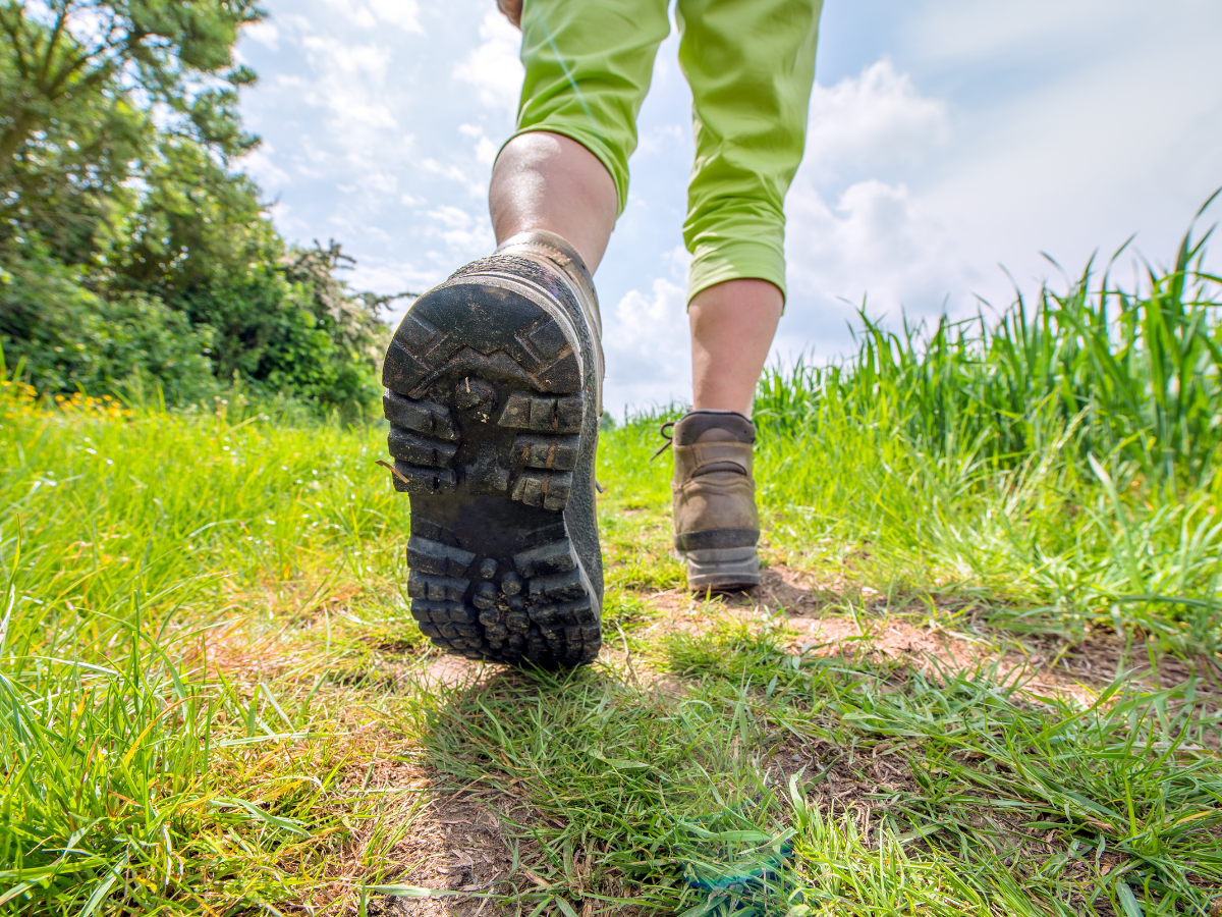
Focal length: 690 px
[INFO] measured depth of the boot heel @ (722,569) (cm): 68
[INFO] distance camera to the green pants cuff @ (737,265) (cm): 69
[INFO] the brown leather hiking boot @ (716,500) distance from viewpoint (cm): 69
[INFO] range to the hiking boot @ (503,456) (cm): 42
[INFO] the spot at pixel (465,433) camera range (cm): 42
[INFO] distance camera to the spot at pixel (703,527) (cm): 69
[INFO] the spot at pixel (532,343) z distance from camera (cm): 40
